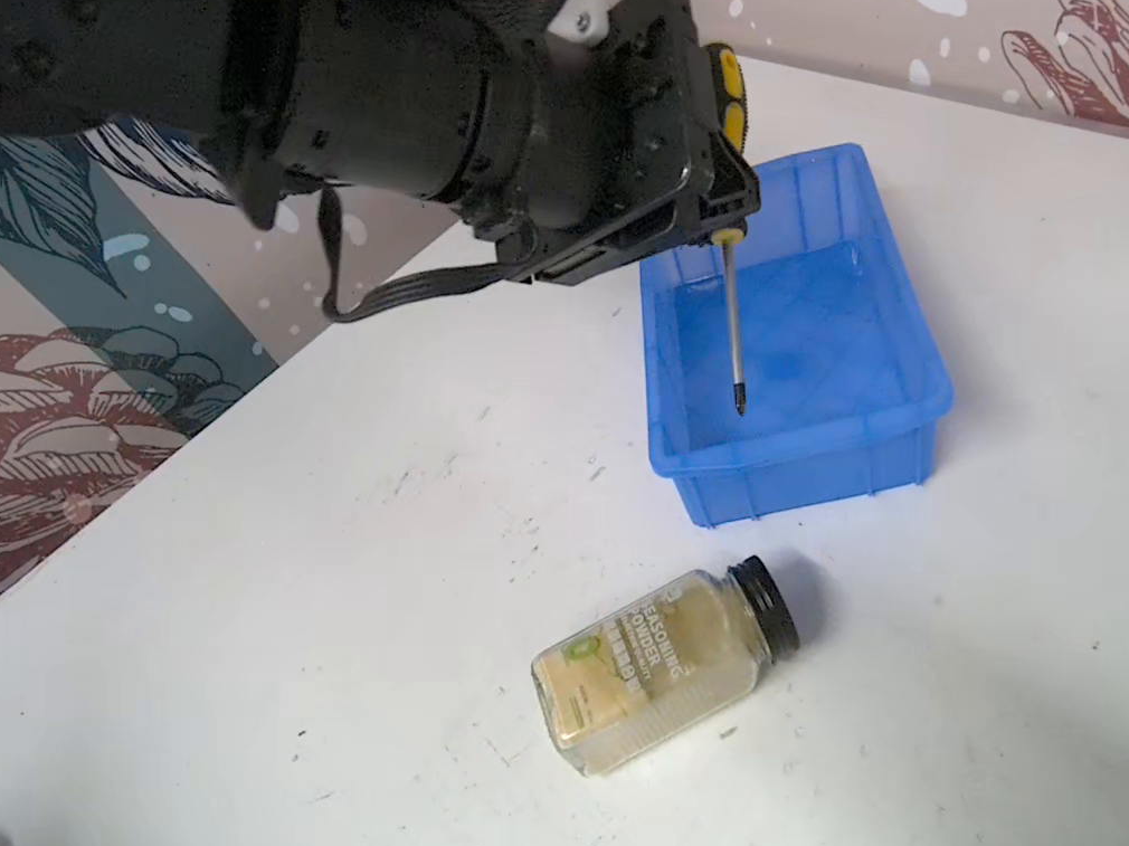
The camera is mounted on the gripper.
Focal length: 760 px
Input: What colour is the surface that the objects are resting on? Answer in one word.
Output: White
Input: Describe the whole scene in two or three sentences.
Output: A black robotic gripper holds a screwdriver with a yellow and black handle, pointing down over an empty blue plastic bin. A clear jar of seasoning powder with a black lid lies on its side on the white surface nearby. The wall behind has patterned wallpaper with plant-like drawings.
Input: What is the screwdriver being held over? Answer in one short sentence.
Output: The screwdriver is being held over the blue plastic bin.
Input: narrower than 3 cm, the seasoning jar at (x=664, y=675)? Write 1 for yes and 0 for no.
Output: 0
